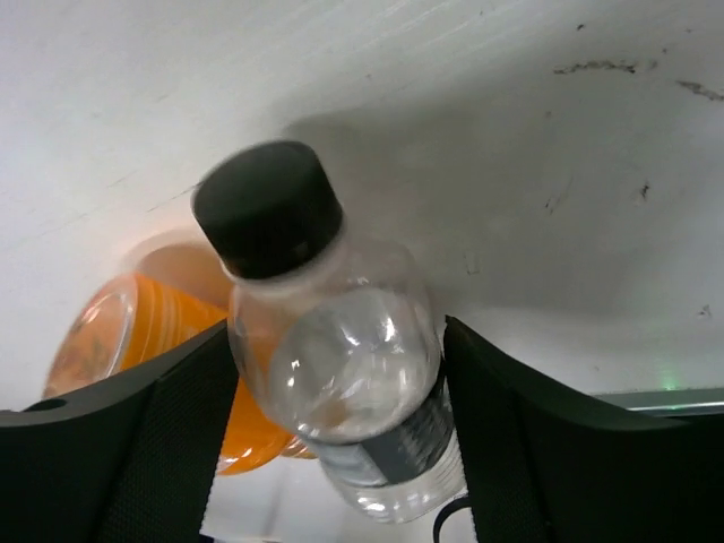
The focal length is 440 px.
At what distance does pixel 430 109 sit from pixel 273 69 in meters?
0.039

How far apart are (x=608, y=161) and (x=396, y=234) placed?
6.1 cm

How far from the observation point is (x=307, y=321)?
0.370 feet

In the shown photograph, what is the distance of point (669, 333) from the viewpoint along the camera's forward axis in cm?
15.0

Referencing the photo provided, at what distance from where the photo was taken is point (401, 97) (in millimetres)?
105

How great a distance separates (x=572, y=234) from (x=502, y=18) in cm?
6.4

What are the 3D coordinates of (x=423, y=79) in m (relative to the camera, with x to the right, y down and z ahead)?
(0.014, -0.045, 0.101)

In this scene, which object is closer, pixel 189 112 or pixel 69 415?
pixel 69 415

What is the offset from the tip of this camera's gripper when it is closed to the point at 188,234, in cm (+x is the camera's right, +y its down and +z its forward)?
(-5.7, -3.2, 1.1)

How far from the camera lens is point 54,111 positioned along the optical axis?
128 millimetres

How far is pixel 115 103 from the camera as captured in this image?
0.122 metres

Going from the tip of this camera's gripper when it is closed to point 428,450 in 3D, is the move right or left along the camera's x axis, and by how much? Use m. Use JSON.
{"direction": "right", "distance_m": 0.026}

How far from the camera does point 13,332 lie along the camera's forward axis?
26.5cm

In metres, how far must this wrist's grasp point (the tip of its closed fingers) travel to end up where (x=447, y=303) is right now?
0.040

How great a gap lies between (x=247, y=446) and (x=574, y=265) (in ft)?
0.413

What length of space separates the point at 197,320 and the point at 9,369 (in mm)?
268

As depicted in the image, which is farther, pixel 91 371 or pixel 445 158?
pixel 91 371

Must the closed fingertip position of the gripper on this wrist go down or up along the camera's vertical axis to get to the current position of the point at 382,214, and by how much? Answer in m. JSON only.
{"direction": "up", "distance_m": 0.036}

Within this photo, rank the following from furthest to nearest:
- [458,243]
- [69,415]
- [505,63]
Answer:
[458,243], [505,63], [69,415]

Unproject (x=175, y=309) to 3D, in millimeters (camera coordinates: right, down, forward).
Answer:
(-63, 10, 149)

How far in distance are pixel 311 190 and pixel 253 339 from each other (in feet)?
0.143

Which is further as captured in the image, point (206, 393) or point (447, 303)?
point (447, 303)

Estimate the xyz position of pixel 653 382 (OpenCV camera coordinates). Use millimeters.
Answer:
(116, 42, 174)

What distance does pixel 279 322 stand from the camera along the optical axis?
0.374 ft

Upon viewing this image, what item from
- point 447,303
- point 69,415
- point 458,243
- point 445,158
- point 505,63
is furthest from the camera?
point 447,303

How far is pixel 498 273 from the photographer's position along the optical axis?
5.68 inches

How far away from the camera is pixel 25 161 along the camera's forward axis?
0.484 feet
